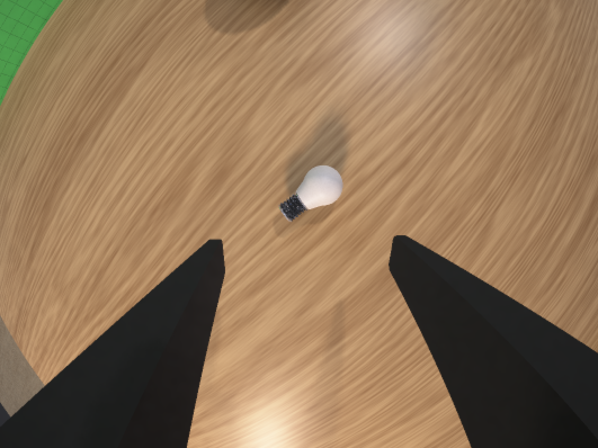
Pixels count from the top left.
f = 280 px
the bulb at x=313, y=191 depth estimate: 16.2 cm
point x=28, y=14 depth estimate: 25.9 cm
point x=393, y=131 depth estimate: 17.5 cm
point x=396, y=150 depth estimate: 17.6 cm
